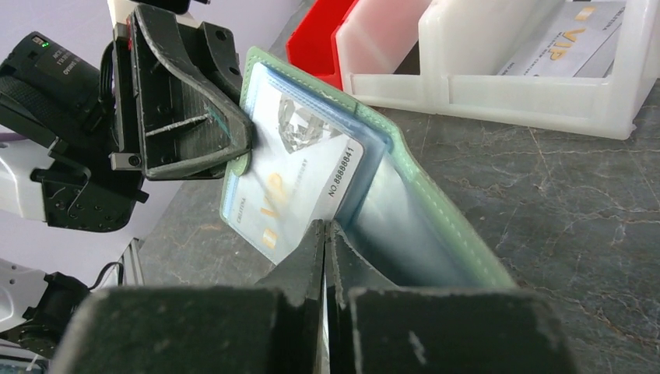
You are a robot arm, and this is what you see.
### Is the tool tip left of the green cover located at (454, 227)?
yes

